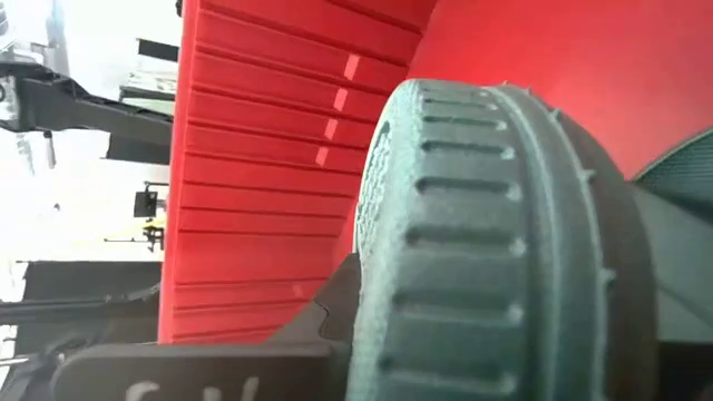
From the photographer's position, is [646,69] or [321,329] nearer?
[321,329]

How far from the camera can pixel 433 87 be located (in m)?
0.08

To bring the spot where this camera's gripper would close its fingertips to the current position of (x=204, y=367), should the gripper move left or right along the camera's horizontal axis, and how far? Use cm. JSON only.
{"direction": "left", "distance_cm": 2.5}

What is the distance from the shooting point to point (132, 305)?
68.4cm

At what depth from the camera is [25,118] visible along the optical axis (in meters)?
0.51

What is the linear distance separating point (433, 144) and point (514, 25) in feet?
0.79

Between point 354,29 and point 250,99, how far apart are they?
0.11 metres

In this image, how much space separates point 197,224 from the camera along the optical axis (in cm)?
38.8

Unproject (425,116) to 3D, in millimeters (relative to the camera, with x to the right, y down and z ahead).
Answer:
(13, -16, 68)

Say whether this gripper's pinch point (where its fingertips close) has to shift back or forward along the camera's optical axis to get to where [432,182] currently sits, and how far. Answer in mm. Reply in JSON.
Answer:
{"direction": "back", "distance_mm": 53}

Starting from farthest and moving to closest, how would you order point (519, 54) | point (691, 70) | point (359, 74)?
point (359, 74)
point (519, 54)
point (691, 70)

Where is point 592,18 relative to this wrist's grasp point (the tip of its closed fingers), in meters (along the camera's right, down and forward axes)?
(0.123, -0.123, 0.092)

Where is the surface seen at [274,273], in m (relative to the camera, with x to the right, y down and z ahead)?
(-0.097, 0.085, 0.435)

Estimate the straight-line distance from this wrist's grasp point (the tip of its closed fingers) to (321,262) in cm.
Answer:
36.7

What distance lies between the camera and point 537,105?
74 millimetres

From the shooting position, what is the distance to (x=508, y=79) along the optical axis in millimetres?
252

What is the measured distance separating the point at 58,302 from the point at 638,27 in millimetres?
868

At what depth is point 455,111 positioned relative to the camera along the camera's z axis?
7.0 centimetres

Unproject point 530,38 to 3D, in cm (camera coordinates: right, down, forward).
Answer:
(11.7, -10.9, 23.7)

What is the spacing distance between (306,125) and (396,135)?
0.30m

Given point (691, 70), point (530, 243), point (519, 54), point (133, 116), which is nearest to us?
point (530, 243)

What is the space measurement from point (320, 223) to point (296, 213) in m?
0.03

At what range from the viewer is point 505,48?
25.5 centimetres

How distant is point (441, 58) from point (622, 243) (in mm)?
295

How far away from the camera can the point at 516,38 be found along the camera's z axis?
247 millimetres

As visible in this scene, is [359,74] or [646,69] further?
[359,74]

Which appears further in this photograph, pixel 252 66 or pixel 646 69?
pixel 252 66
